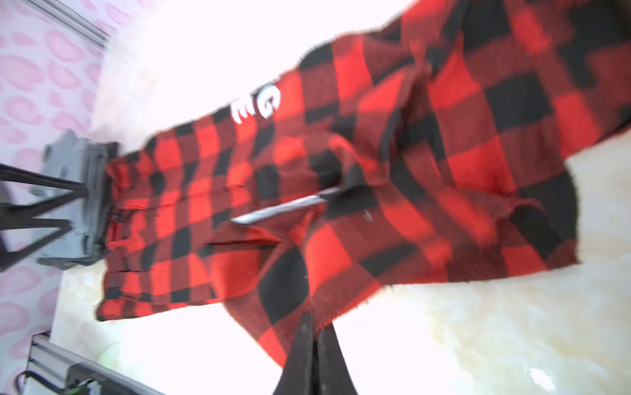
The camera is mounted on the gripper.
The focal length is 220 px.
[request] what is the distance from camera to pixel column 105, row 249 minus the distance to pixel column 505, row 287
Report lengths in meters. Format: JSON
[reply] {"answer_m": 0.241}
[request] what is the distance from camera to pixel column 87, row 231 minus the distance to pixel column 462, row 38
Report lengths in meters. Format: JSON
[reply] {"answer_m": 0.209}
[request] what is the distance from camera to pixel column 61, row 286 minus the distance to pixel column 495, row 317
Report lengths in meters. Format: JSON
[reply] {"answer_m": 0.320}
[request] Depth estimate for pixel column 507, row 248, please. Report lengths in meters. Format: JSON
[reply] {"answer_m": 0.152}
